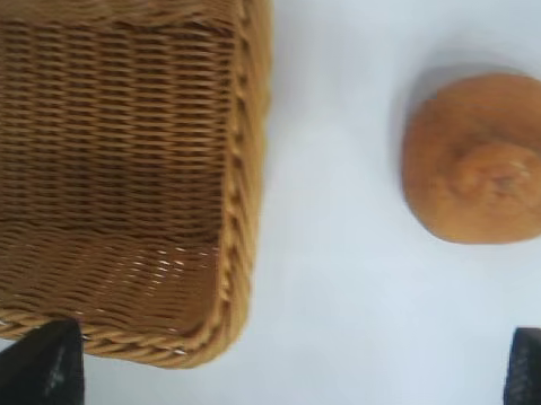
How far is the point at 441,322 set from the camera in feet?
1.028

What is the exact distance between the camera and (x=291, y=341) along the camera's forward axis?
33.7 centimetres

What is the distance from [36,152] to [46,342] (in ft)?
0.869

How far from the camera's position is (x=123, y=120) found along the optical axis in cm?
32.6

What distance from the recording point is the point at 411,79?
285mm

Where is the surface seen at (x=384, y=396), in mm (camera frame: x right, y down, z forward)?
(68, 116, 329)

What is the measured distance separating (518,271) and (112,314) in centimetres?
21.0

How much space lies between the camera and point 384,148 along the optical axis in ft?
0.974

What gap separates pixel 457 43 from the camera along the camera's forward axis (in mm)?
276

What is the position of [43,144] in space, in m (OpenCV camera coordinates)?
(-0.133, -0.033, 0.341)

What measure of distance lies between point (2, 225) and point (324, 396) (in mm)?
222

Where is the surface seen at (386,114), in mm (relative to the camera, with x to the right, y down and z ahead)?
(61, -45, 292)

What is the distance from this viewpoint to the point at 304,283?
0.326 m

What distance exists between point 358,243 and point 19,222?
205mm

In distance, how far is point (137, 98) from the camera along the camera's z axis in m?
0.323

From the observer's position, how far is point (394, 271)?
31.4 cm

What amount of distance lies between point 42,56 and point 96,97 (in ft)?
0.133

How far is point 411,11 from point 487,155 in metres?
0.090
